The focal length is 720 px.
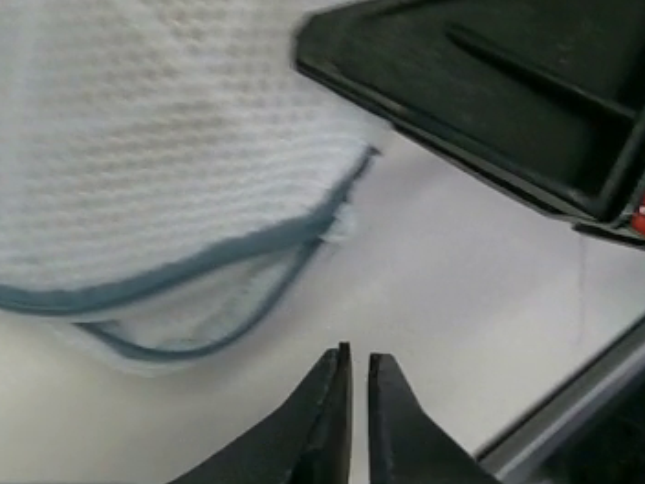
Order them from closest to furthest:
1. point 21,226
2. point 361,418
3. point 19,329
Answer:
point 361,418
point 21,226
point 19,329

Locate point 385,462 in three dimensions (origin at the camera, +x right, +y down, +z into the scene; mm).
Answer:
(8, 27, 85)

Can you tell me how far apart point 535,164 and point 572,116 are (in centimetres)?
1.4

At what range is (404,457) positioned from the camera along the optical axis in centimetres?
8.7

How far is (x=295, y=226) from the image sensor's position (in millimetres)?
185

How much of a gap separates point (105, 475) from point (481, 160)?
16.9 cm

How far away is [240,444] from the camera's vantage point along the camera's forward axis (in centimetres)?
9.5

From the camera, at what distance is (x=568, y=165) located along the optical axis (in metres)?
0.16

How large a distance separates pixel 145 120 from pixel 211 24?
0.089ft

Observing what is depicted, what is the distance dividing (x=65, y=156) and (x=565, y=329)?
268 mm

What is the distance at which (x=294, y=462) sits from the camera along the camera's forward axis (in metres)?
0.09

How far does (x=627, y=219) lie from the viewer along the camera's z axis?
0.15 m

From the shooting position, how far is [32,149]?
0.18 metres

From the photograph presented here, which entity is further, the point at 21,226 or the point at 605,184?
the point at 21,226

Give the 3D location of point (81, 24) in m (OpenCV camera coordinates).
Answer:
(-0.055, -0.049, 0.171)

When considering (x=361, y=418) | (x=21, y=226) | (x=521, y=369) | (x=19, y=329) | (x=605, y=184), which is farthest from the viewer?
(x=521, y=369)

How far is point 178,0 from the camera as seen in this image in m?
0.17

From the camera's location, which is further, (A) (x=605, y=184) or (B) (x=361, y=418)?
(A) (x=605, y=184)

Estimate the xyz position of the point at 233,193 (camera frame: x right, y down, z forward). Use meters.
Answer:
(-0.022, -0.012, 0.181)

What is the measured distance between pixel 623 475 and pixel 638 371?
0.06m

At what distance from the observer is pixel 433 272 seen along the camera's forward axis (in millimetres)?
328

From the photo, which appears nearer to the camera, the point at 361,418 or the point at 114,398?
the point at 361,418

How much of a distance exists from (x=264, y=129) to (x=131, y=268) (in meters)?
0.05
